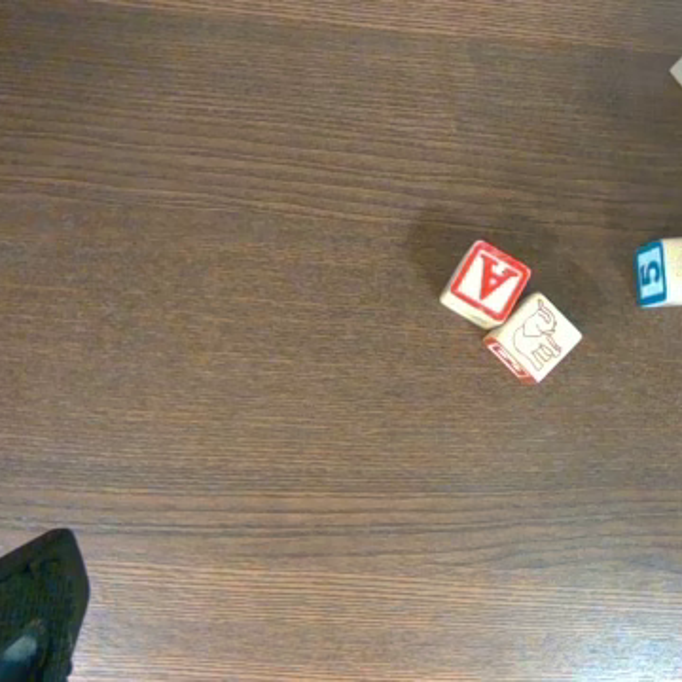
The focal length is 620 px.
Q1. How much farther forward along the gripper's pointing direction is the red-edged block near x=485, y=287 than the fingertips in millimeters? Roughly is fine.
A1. 198 millimeters.

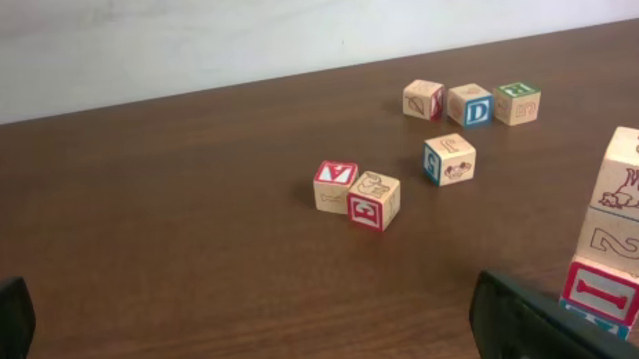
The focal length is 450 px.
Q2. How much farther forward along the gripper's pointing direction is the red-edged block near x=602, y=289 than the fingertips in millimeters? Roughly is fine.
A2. 93 millimeters.

